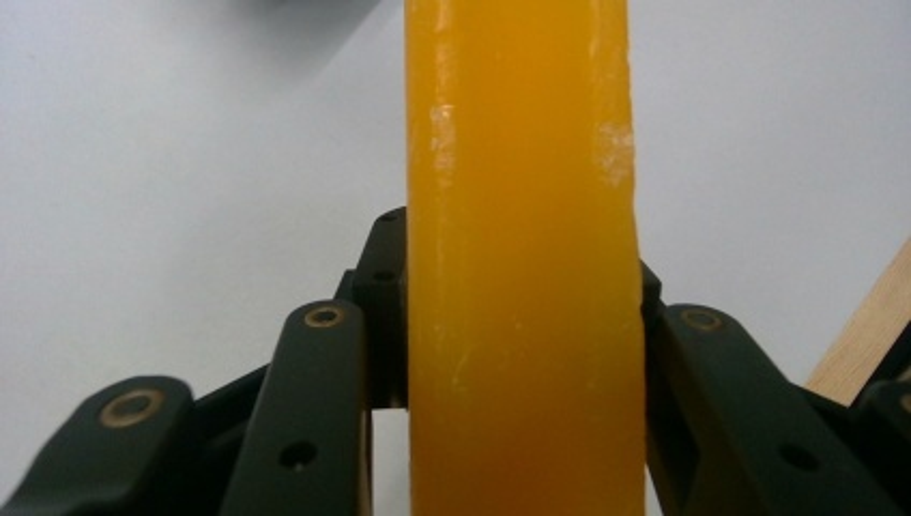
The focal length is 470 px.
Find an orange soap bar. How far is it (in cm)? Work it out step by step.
Position in the image: (527, 370)
Opposite edges: (408, 258), (636, 257)
Span in the image = sqrt((636 - 408)^2 + (258 - 257)^2) = 228 px
Physical span: about 3.6 cm
Distance from the camera = focal length * physical span / span in the image = 470 * 3.6 / 228 = 7.4 cm
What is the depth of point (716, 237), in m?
0.199
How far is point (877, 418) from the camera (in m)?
0.060
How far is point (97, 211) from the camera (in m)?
0.199
